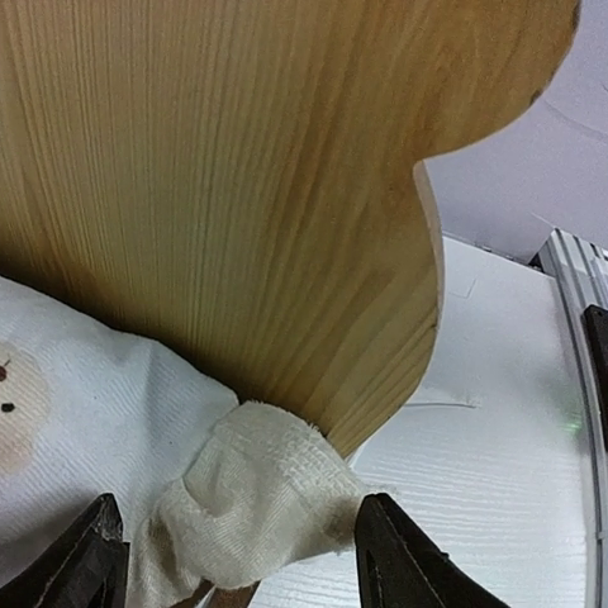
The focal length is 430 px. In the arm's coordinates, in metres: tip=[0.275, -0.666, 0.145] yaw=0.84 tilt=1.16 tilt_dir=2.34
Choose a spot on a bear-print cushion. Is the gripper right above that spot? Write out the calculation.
Bear-print cushion: pixel (4, 408)
Where the gripper would land: (245, 518)
Offset right in the image ~ -0.061 m
Offset up in the image ~ 0.018 m
Image right, in the arm's axes = (cos(yaw), sin(yaw)) = (cos(0.84), sin(0.84)) = (0.667, 0.745)
Image up, in the arm's axes = (-sin(yaw), cos(yaw)) = (-0.745, 0.667)
Move = offset right * image right + offset up * image up = -0.061 * (0.667, 0.745) + 0.018 * (-0.745, 0.667) = (-0.054, -0.033) m
Goal = tip + move = (0.275, -0.666) + (-0.054, -0.033) = (0.221, -0.699) m
Length of the move = sqrt((-0.054)**2 + (-0.033)**2) = 0.063 m
Lined up (within 0.02 m)? 0.063 >= 0.02, so no
